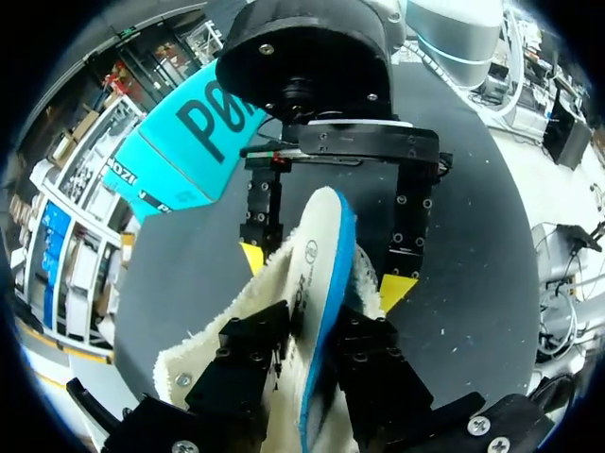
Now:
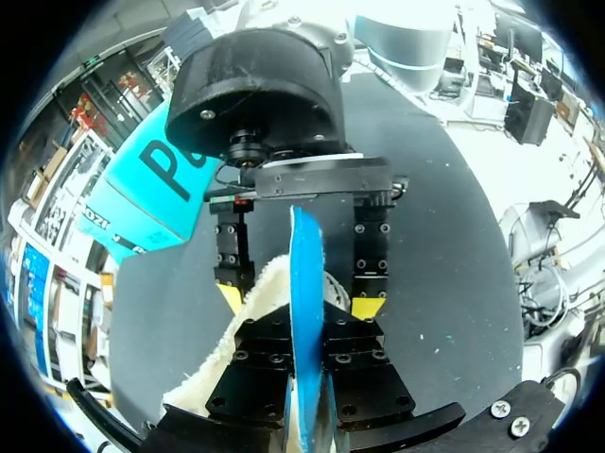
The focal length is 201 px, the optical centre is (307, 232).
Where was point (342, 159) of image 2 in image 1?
[392, 125]
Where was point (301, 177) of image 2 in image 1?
[348, 137]
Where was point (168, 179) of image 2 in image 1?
[204, 139]
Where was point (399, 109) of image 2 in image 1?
[444, 100]
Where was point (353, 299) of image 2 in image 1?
[383, 276]
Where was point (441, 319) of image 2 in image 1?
[465, 316]
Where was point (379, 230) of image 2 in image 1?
[421, 205]
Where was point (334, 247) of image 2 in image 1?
[368, 222]
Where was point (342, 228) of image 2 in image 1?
[378, 205]
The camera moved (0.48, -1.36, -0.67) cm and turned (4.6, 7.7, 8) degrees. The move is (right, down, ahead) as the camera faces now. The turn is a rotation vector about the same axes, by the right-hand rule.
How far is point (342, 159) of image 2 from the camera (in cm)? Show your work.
Same point in image 1: (392, 125)
Lens distortion: too large to triangulate
Depth ≈ 9.3 cm
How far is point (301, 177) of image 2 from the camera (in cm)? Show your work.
Same point in image 1: (348, 137)
Lens distortion: too large to triangulate
Depth ≈ 9.9 cm
